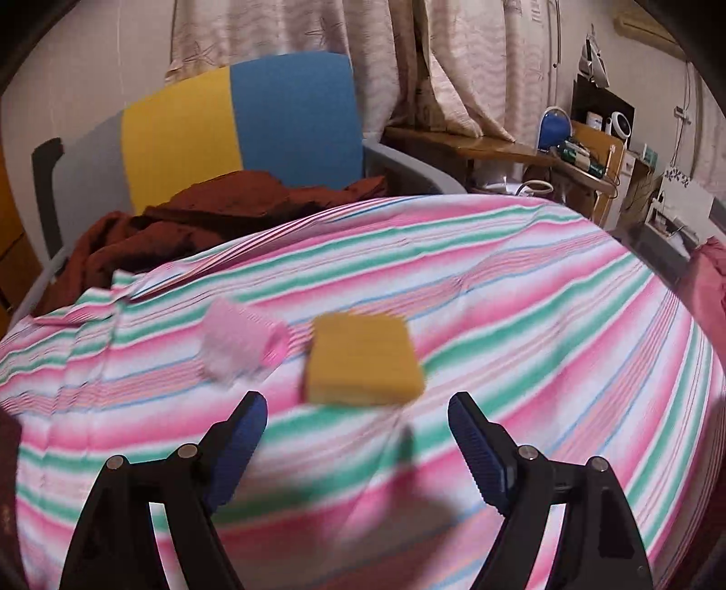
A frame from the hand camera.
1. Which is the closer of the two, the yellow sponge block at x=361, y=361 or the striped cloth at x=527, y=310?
yellow sponge block
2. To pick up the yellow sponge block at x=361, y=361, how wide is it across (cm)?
6.2
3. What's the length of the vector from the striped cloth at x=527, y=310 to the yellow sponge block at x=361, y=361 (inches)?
6.7
